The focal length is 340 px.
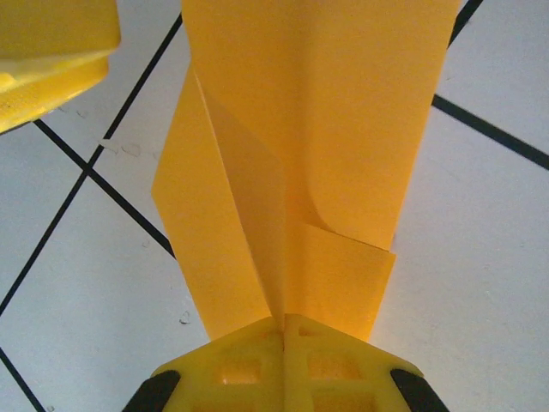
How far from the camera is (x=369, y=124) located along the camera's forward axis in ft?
0.377

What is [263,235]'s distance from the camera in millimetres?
123

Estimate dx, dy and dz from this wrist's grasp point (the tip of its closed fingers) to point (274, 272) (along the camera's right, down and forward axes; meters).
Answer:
(-0.002, -0.012, 0.027)

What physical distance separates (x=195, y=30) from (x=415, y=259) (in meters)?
0.124

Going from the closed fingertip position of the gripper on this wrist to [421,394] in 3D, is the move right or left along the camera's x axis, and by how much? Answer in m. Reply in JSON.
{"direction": "right", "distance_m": 0.022}

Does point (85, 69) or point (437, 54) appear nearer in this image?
point (85, 69)

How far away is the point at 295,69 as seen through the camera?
124mm

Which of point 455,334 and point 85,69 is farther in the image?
point 455,334

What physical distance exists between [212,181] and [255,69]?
46 mm

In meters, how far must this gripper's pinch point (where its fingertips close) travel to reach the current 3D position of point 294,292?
0.026

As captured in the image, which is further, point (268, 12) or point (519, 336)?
point (268, 12)

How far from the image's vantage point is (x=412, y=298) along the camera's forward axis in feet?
0.354

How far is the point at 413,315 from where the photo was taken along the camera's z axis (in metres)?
0.107

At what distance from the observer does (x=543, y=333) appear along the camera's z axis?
0.316 feet

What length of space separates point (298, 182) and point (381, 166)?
0.029m

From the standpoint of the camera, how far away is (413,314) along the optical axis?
0.353ft

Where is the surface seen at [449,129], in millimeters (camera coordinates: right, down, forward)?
(56, -26, 108)

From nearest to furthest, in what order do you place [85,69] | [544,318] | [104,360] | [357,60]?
[85,69] < [544,318] < [357,60] < [104,360]

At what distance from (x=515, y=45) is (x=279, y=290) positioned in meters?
0.109

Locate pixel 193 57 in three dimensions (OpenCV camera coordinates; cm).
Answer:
(-3.4, -6.3, 14.0)

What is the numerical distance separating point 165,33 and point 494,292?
16.0 centimetres

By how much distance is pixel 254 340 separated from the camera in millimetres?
76

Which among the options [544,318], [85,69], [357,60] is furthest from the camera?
[357,60]

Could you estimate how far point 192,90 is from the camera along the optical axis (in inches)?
5.50

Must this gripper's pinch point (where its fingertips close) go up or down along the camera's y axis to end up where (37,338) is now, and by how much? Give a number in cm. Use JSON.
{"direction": "down", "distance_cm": 2.6}

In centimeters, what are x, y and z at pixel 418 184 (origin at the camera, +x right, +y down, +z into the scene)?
(4.7, -0.8, 11.0)

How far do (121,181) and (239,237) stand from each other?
0.063 metres
